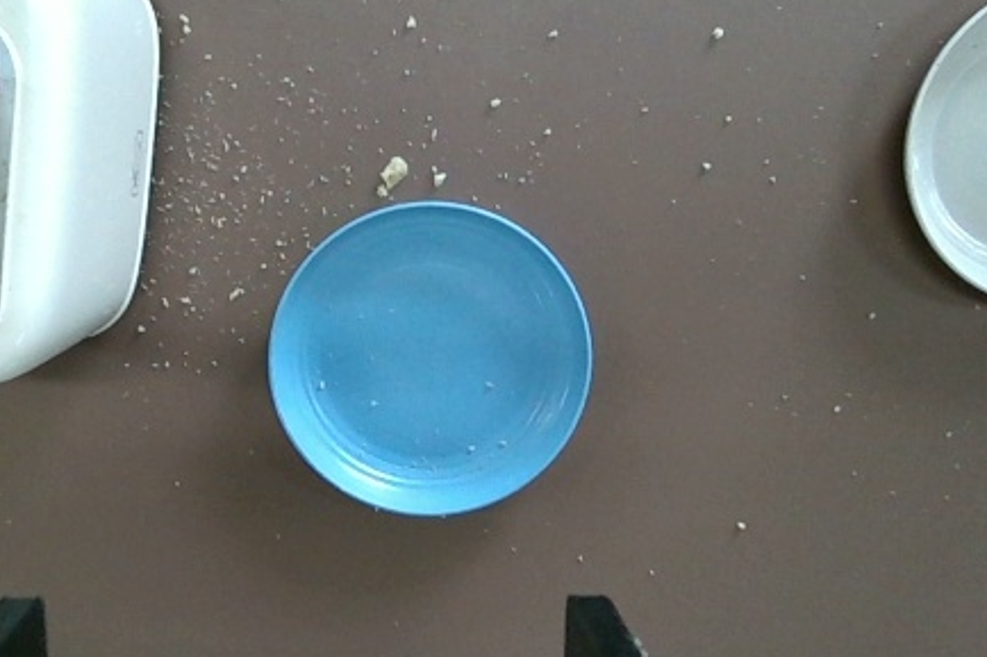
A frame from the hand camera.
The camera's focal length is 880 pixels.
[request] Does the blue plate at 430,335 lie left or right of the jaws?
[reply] right
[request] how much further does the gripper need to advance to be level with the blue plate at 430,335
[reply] about 393 mm
